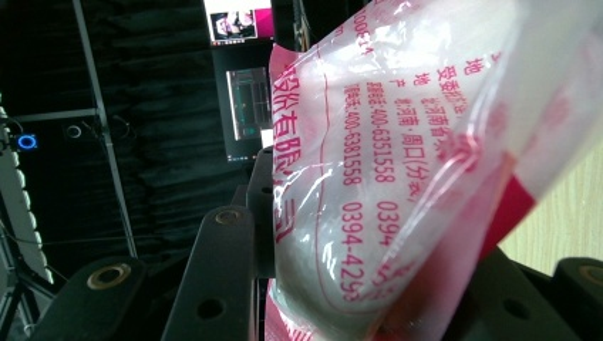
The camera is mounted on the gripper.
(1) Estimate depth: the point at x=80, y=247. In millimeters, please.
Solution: The camera is 3542 millimeters from the point at x=80, y=247.
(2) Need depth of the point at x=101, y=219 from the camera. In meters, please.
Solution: Around 3.469 meters.
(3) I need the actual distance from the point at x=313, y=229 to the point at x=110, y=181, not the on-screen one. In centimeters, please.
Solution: ~391.4 centimeters
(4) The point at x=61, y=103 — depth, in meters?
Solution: 3.162 meters, roughly.
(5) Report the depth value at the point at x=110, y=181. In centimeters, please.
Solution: Estimated at 337.2 centimeters.
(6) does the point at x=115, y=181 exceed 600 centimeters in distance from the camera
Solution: no
